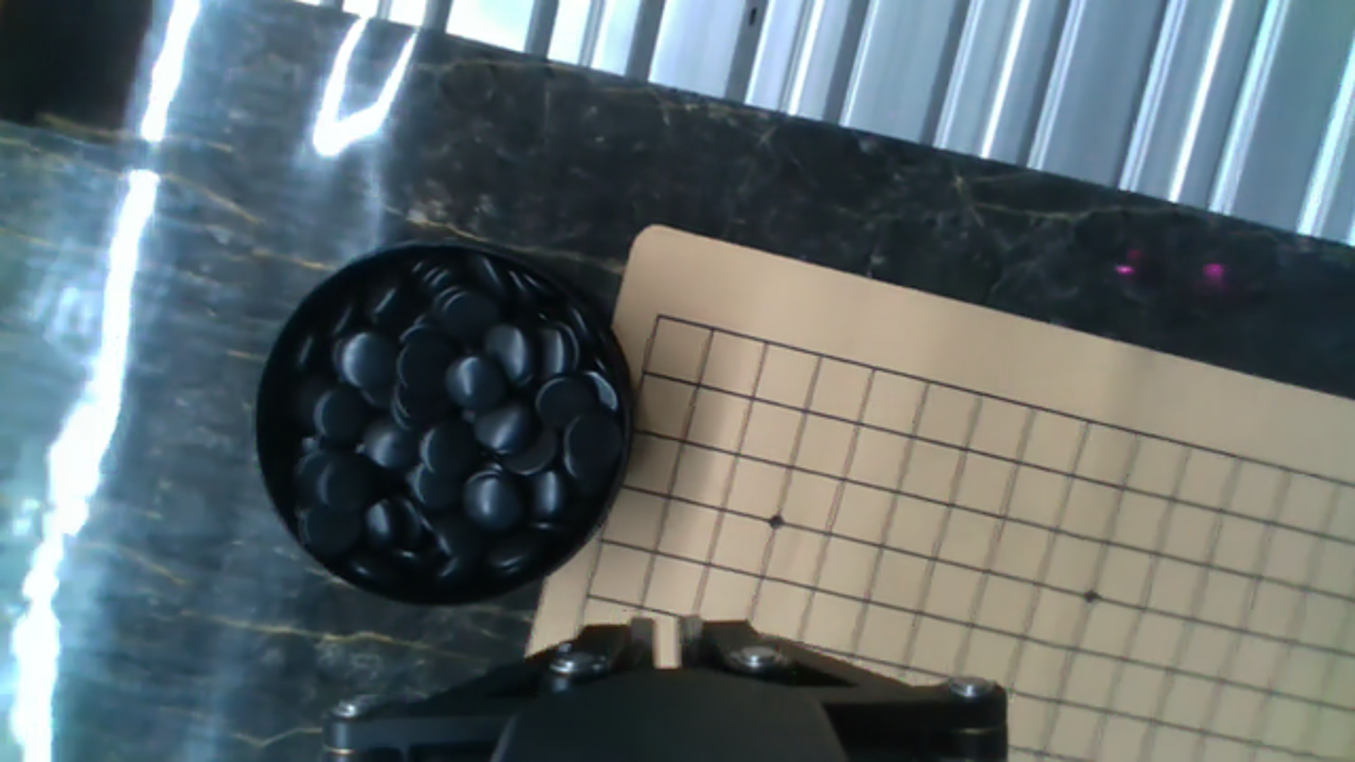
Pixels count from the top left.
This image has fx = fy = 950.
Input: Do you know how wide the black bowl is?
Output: 129 mm
